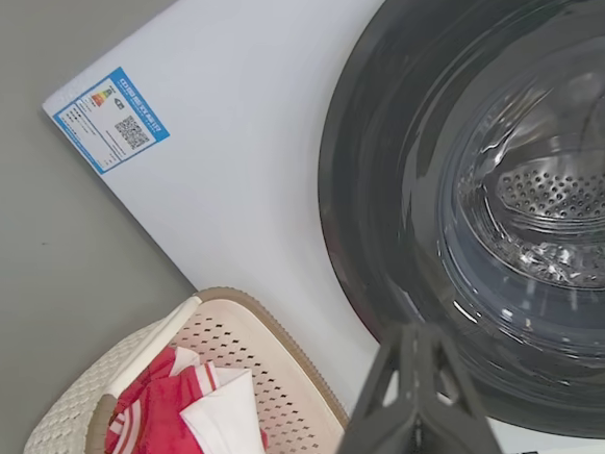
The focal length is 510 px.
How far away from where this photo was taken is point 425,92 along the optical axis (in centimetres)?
39.8

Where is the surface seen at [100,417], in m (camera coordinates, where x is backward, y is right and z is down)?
(-0.383, -0.139, 0.133)

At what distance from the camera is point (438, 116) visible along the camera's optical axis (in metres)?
0.412

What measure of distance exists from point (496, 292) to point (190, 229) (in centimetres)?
33.0

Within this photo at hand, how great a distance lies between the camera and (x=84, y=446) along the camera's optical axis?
1.223ft

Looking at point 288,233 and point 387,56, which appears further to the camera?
point 288,233

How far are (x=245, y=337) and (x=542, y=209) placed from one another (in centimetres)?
32.6

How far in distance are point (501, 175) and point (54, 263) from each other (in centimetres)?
43.6

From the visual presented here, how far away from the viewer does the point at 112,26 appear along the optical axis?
2.237 feet

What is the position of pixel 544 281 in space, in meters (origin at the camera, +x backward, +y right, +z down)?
(-0.490, 0.249, 0.056)

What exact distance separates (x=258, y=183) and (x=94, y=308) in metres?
0.211

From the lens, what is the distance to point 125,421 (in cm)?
48.4

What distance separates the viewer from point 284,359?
555 millimetres

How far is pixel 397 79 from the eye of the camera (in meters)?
0.394

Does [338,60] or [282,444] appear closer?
[338,60]

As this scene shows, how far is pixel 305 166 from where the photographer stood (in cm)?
48.0

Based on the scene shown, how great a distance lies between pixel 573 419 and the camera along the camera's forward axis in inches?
18.88

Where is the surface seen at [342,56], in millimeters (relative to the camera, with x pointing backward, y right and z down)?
(-412, 32, -134)

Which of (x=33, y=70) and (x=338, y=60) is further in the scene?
(x=33, y=70)

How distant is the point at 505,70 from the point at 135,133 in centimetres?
35.0

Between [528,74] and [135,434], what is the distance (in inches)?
17.81
